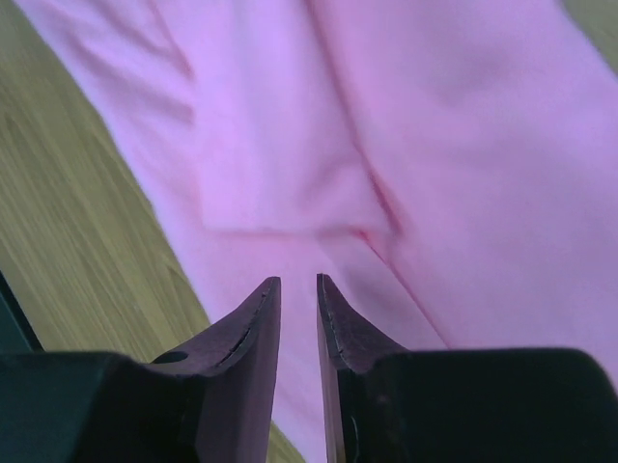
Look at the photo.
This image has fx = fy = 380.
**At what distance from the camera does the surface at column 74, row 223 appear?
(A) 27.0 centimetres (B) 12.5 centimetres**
A

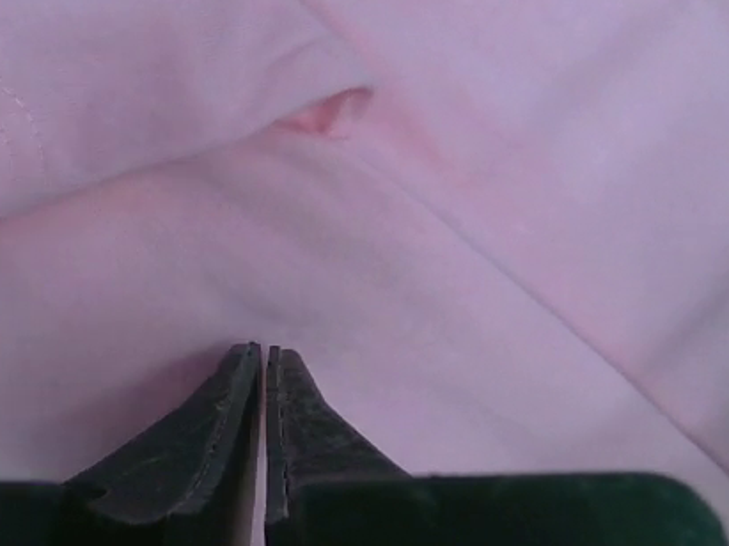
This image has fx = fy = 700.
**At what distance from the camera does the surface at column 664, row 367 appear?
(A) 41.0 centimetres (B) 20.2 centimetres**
B

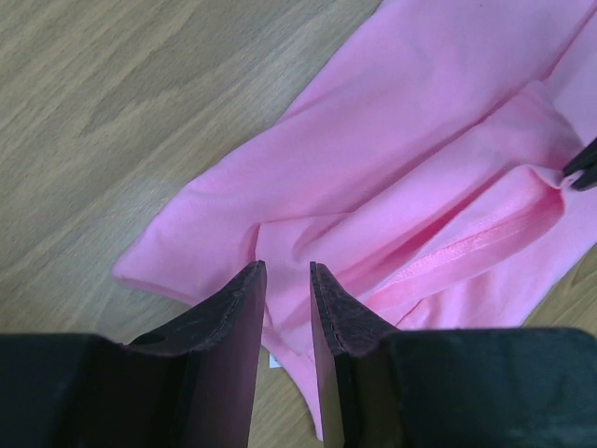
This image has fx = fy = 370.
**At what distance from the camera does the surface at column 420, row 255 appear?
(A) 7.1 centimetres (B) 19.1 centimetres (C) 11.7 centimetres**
B

